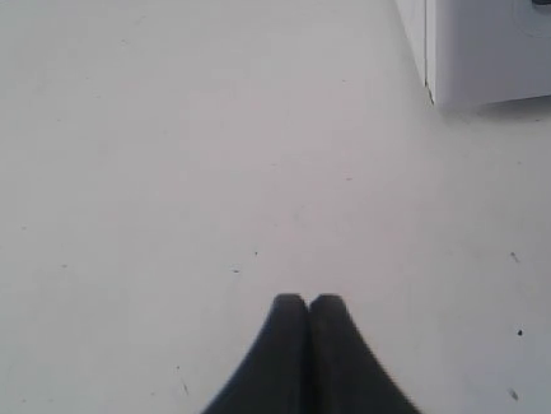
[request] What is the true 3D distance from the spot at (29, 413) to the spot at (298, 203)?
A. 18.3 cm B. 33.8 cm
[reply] A.
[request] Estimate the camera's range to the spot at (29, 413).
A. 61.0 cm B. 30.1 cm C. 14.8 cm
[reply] B.
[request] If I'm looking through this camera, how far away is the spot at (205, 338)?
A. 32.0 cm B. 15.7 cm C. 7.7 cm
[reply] A.
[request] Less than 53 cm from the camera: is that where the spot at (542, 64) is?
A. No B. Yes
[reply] B.
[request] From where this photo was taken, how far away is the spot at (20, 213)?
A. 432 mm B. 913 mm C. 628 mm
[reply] A.
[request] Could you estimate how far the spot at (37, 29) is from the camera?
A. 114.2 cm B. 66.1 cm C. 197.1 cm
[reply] B.
